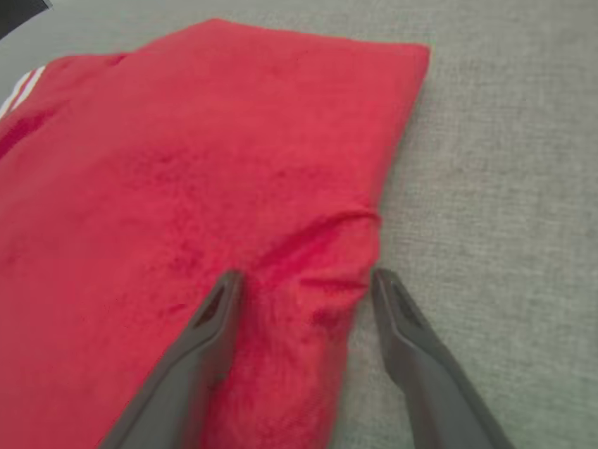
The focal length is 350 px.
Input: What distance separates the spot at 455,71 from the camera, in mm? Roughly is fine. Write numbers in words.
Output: One hundred fifty millimetres
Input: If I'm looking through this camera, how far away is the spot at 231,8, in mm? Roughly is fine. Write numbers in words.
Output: Two hundred seventy millimetres
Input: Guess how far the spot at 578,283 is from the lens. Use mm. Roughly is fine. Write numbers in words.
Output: Ninety-one millimetres
